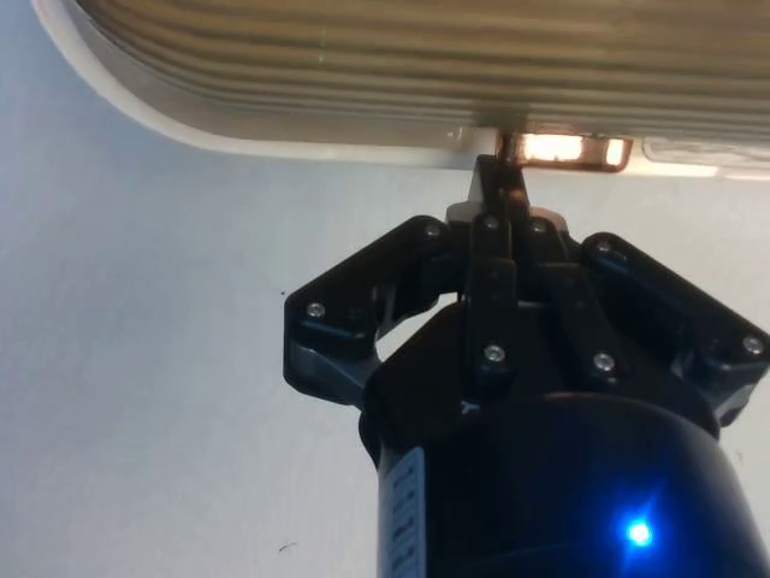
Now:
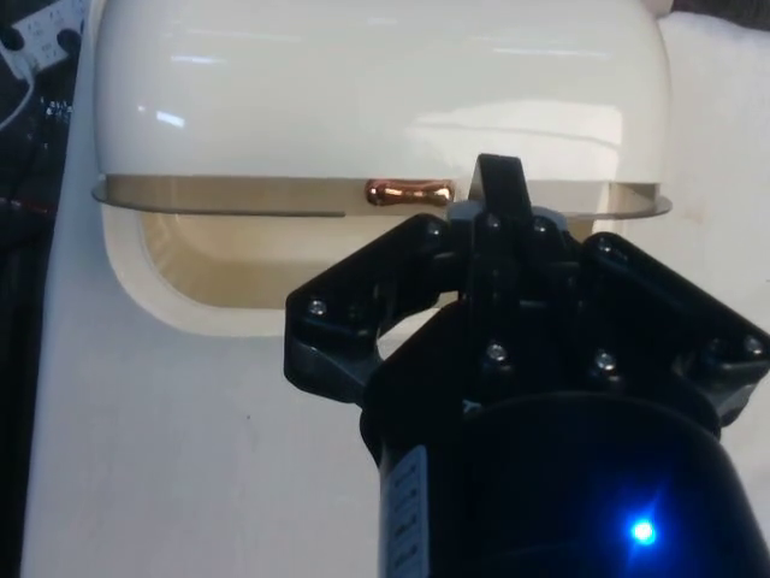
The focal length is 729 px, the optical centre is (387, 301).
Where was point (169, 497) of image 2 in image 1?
[169, 389]
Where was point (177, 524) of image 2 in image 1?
[181, 423]
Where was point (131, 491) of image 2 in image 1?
[118, 378]
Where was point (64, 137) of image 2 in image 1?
out of view
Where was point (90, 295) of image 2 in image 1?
[45, 93]
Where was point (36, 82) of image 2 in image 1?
out of view
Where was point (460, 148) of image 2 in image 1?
out of view
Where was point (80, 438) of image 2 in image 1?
[43, 303]
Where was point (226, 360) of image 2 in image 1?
[250, 207]
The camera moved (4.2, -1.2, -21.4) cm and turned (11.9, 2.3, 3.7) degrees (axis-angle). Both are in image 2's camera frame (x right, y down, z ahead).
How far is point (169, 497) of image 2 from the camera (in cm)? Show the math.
In image 1: (169, 389)
Lens distortion: small
With the camera's turn undone = (169, 389) rotated by (-11.9, -2.3, -3.7) degrees = (136, 567)
Parallax in y = 567 − 497 = 70 px
Pixels from centre = 567 − 301 = 266 px
Depth = (focal length × move down − pixels from centre × move ahead) / parallax = (729 × (-1.2) − 266 × (-21.4)) / 70 = (-874.8 − (-5692.4)) / 70 = 4817.6 / 70 = 68.8 cm
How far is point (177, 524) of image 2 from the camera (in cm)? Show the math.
In image 1: (181, 423)
Lens distortion: small
With the camera's turn undone = (181, 423) rotated by (-11.9, -2.3, -3.7) degrees = (149, 605)
Parallax in y = 605 − 524 = 81 px
Pixels from centre = 605 − 301 = 304 px
Depth = (focal length × move down − pixels from centre × move ahead) / parallax = (729 × (-1.2) − 304 × (-21.4)) / 81 = (-874.8 − (-6505.6)) / 81 = 5630.8 / 81 = 69.5 cm
